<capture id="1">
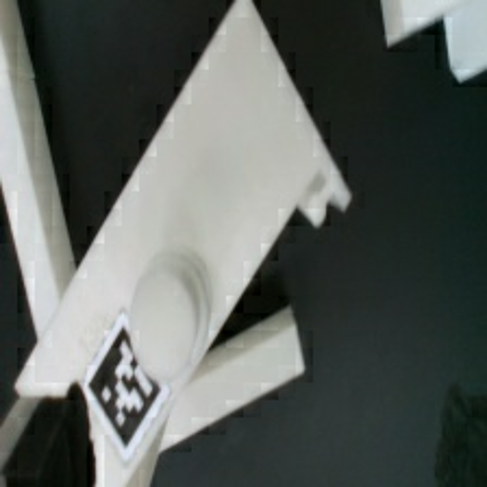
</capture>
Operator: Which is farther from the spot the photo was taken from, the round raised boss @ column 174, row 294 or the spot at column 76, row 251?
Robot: the spot at column 76, row 251
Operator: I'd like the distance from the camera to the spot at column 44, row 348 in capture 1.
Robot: 132 mm
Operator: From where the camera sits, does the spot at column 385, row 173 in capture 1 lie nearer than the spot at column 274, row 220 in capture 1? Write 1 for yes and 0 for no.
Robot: 0
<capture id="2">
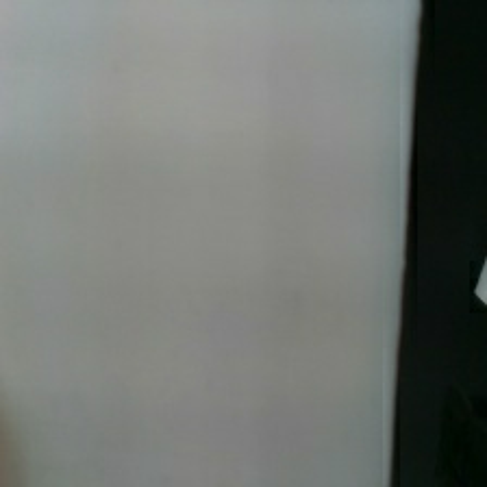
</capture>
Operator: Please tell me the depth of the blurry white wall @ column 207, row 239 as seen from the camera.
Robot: 184 mm
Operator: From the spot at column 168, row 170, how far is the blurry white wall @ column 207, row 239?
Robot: 29 mm
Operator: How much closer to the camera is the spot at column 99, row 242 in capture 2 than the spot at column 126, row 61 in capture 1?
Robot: 66 mm
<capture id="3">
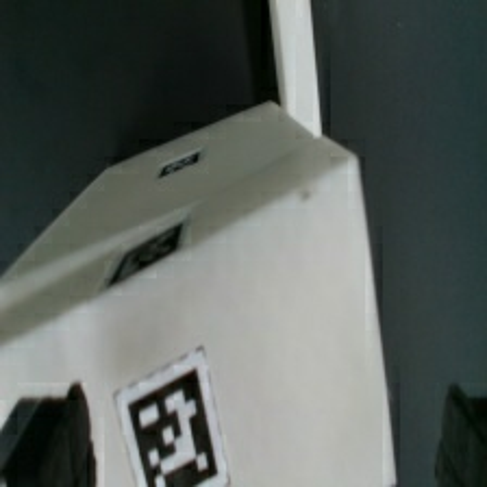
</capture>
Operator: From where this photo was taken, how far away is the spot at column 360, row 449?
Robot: 101 mm
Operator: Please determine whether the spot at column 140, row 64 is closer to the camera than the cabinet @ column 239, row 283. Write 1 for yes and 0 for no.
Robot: 0
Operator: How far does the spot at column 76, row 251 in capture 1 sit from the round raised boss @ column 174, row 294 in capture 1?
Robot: 195 mm
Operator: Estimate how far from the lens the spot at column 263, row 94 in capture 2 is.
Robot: 172 mm
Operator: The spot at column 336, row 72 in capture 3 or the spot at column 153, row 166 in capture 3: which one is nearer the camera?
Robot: the spot at column 153, row 166 in capture 3
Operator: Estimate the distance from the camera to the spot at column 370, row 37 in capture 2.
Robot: 164 mm
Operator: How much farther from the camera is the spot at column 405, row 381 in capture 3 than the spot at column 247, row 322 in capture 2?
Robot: 107 mm
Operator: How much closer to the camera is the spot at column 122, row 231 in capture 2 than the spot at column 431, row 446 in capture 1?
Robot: 92 mm
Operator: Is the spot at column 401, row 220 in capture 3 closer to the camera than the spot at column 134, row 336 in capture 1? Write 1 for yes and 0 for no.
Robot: 0
